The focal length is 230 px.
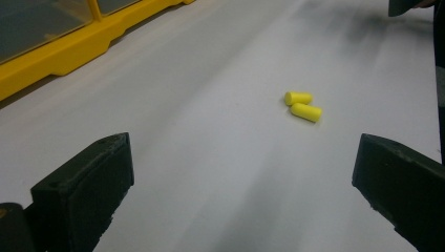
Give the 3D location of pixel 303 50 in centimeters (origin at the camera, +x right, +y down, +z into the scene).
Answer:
(9.8, -9.2, 27.3)

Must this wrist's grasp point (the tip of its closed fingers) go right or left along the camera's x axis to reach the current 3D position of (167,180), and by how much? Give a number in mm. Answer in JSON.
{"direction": "left", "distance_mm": 47}

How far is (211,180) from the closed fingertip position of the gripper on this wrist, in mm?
58

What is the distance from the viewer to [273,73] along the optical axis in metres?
0.240

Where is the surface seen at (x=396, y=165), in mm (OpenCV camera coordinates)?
(53, 12, 69)

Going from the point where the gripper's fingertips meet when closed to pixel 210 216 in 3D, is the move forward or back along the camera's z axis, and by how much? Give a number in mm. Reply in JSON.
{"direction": "forward", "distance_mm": 31}

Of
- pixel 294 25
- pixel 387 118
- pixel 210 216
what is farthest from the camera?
pixel 294 25

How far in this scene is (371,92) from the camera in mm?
237

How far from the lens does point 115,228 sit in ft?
0.441

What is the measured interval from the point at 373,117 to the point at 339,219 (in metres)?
0.115

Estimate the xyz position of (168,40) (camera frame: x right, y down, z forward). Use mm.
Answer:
(-61, -97, 258)

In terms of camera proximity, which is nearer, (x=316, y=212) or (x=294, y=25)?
(x=316, y=212)

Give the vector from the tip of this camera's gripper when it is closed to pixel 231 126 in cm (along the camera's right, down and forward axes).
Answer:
(-0.2, -0.7, 7.7)

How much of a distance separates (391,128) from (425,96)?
0.262ft

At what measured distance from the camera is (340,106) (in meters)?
0.219

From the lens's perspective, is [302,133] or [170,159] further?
[302,133]

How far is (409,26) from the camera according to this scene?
34.0cm

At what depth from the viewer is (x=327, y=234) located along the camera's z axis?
5.67 inches

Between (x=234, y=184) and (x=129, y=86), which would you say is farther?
(x=129, y=86)

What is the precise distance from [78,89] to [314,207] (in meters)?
0.213

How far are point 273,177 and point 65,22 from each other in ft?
0.726

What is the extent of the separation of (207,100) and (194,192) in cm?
8.7

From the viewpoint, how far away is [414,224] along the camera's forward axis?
66mm

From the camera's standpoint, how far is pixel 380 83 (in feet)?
0.812

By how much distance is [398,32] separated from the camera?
32.5cm

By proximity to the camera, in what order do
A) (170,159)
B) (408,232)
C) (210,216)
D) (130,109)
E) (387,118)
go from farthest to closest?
(387,118) > (130,109) > (170,159) > (210,216) > (408,232)

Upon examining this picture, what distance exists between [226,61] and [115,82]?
11.3cm
